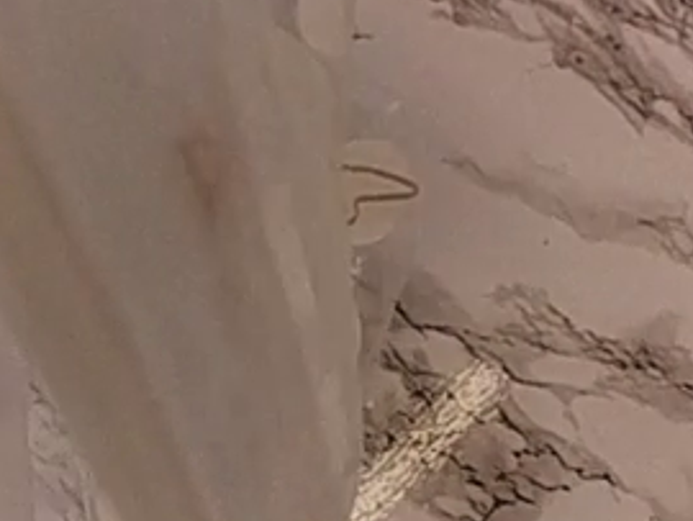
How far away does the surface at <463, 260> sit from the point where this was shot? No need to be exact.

About 32cm from the camera.

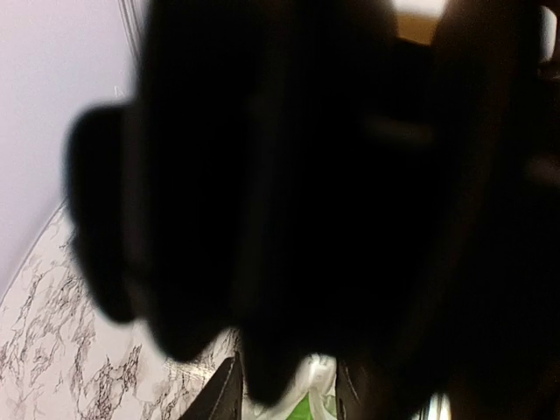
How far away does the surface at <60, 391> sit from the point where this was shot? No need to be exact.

About 29cm from the camera.

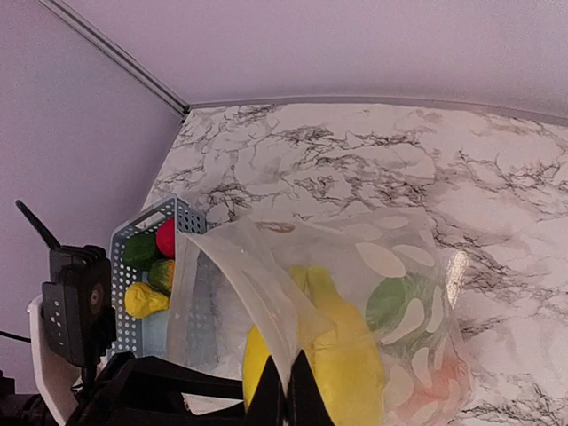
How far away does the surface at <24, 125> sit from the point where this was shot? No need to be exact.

About 50cm from the camera.

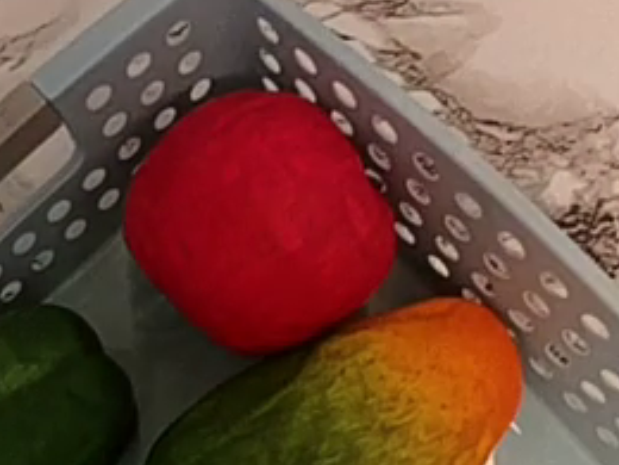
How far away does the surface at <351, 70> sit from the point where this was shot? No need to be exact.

About 20cm from the camera.

